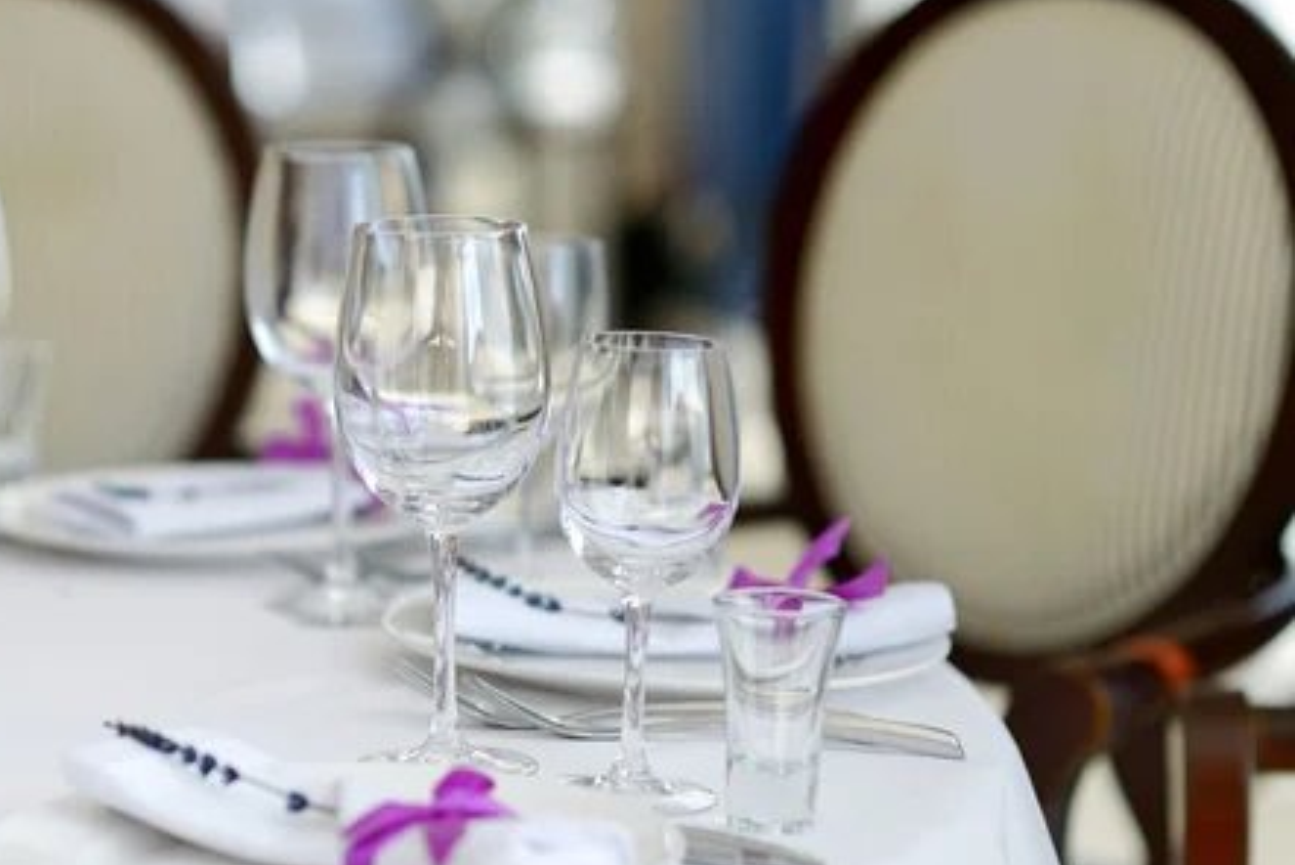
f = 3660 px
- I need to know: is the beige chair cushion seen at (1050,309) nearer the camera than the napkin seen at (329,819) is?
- No.
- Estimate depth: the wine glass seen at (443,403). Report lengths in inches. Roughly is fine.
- 58 inches.
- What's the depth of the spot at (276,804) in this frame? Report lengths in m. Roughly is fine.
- 1.40 metres.
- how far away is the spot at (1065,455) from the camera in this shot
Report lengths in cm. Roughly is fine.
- 246 centimetres.
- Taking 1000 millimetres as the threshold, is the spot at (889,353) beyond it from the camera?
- Yes.
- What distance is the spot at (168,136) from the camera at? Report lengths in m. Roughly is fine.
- 2.85 metres.
